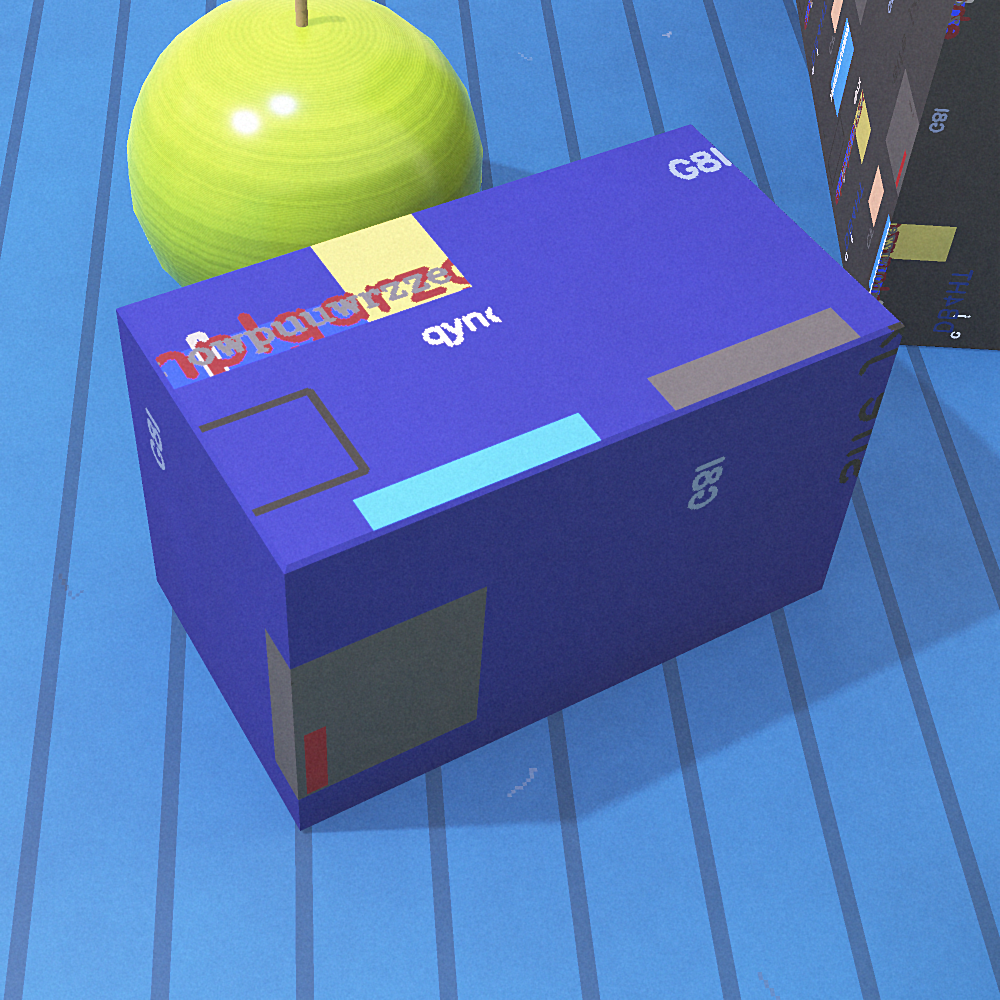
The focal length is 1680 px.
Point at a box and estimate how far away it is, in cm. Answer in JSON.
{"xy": [497, 455], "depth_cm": 25.9}
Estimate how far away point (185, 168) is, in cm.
33.4
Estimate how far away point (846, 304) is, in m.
0.287
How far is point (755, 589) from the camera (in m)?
0.323
